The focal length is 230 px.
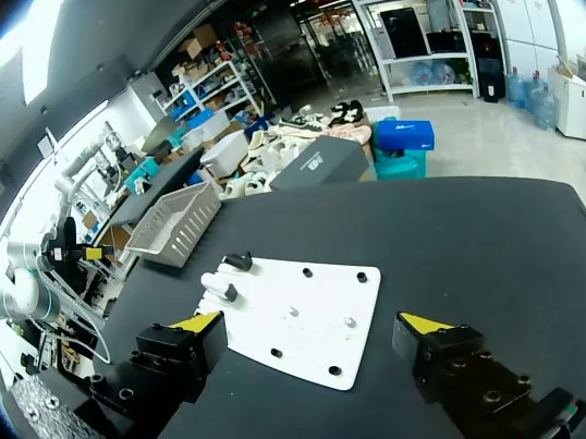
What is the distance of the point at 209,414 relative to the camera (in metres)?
0.23

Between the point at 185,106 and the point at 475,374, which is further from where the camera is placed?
the point at 185,106

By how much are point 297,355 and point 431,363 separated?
21.5 cm

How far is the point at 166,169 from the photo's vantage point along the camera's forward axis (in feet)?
5.49

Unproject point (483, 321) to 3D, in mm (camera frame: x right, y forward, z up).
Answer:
(205, 167, -110)

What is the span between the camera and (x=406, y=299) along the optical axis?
23.7 centimetres

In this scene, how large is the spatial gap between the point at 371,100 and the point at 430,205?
3.07 m

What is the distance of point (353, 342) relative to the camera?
225 millimetres

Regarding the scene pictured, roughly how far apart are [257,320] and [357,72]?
14.015ft

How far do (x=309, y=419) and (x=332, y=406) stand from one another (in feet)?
0.11

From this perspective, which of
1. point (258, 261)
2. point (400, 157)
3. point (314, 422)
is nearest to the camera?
point (314, 422)

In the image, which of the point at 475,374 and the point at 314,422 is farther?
the point at 314,422

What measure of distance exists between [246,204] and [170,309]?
0.31 metres

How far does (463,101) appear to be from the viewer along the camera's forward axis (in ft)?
6.15

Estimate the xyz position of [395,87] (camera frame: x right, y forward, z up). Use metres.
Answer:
(1.291, 2.414, 1.742)

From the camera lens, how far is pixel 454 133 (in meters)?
1.57

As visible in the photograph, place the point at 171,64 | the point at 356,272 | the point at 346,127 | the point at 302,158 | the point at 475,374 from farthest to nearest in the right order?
the point at 171,64 > the point at 346,127 > the point at 302,158 > the point at 356,272 > the point at 475,374

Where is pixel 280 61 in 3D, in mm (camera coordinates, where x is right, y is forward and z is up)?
(-292, 3574, 2967)

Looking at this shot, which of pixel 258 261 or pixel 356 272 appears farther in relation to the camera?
pixel 258 261

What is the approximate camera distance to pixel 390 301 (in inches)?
9.66

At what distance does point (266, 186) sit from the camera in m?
0.99

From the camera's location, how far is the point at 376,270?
10.81 inches

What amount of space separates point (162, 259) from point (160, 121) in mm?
4298
